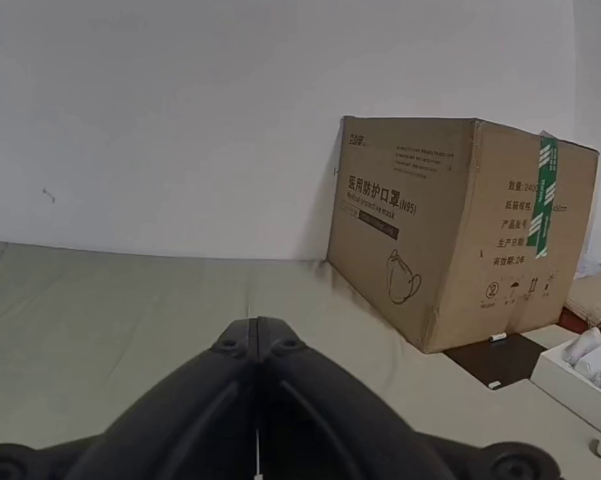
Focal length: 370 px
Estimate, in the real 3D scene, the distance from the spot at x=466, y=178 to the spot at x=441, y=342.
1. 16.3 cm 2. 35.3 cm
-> 2.
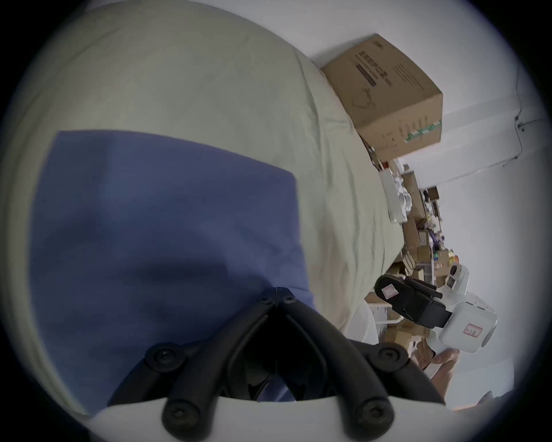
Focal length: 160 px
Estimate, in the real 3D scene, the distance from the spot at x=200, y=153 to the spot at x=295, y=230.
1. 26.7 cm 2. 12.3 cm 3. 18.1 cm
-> 2.
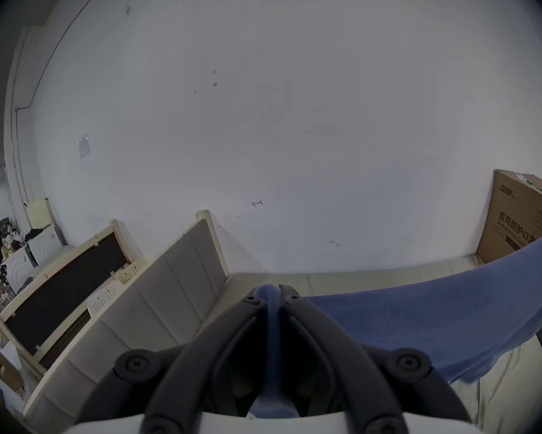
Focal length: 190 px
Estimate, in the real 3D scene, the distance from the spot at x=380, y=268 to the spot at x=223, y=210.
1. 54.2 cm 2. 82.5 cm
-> 2.
